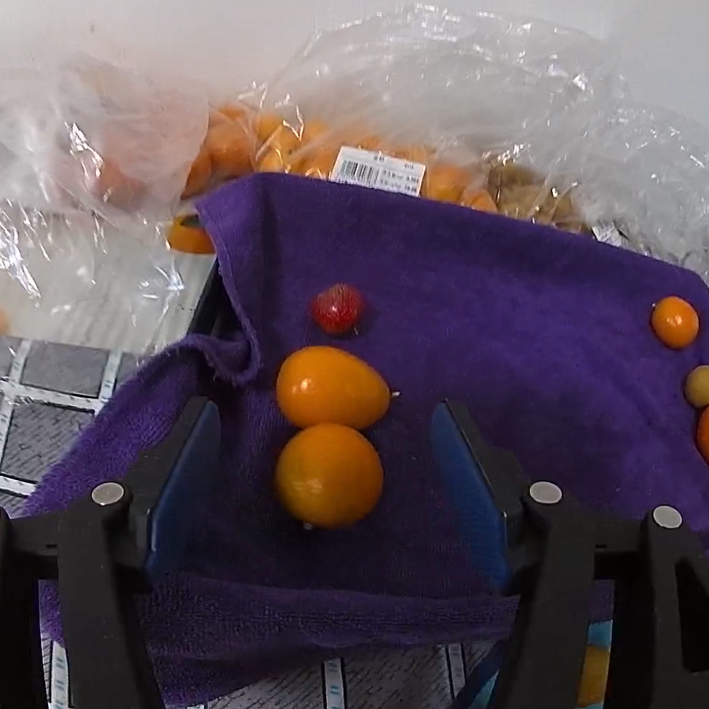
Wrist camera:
(1) If a robot misplaced the orange seen at <327, 477> onto the green fruit seen at <699, 379>'s location, which direction in the image fixes it, right or left?
Solution: left
(2) To get the purple towel seen at <519, 321> out of the picture by the shortest sideways route, do I slide it left or right?
Solution: right
(3) Which horizontal direction in the image must a gripper holding the red berry seen at <339, 304> go to deliver it to the green fruit seen at <699, 379>, right or left?
Solution: right
